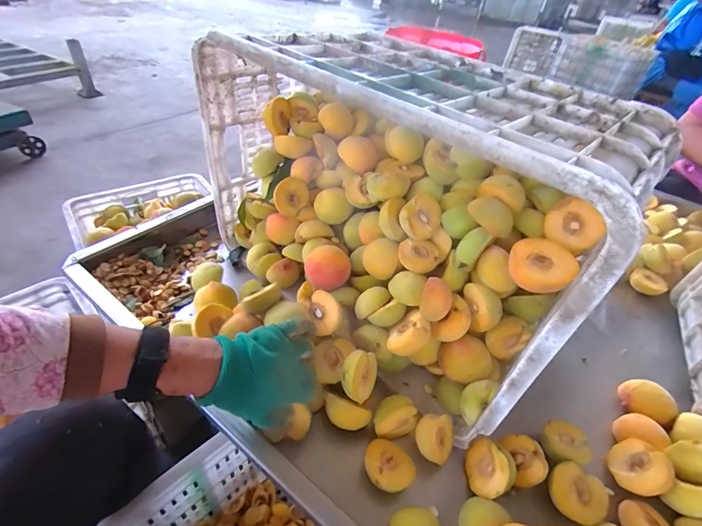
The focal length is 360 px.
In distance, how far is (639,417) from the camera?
0.476m

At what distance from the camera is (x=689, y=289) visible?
62.5cm

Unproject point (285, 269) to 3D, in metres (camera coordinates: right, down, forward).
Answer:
(-0.103, 0.010, 0.567)

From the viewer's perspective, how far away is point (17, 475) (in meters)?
0.359

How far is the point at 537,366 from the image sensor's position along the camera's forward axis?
30.9 centimetres

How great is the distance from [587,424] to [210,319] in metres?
0.541

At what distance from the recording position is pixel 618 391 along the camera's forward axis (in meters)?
0.537

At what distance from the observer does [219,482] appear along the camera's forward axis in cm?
61.8

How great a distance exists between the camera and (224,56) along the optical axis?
0.501 m

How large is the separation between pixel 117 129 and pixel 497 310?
2565 mm

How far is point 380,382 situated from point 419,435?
0.306 ft

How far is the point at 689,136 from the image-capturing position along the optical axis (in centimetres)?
104.0

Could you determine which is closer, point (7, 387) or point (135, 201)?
point (7, 387)

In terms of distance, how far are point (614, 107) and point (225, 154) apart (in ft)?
1.750

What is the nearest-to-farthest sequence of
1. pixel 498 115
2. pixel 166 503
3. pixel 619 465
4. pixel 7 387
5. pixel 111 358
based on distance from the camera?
1. pixel 7 387
2. pixel 111 358
3. pixel 498 115
4. pixel 619 465
5. pixel 166 503

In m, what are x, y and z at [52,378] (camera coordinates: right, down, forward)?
(-0.227, 0.088, 0.273)

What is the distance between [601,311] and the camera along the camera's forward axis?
0.670 m

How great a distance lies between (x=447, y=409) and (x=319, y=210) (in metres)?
0.340

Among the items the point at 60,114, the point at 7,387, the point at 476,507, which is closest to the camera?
the point at 7,387

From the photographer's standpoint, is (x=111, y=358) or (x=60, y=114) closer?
(x=111, y=358)

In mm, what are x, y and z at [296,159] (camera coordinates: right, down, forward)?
(-90, -172, 595)

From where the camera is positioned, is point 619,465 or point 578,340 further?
point 578,340

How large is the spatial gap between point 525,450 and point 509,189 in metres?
0.306
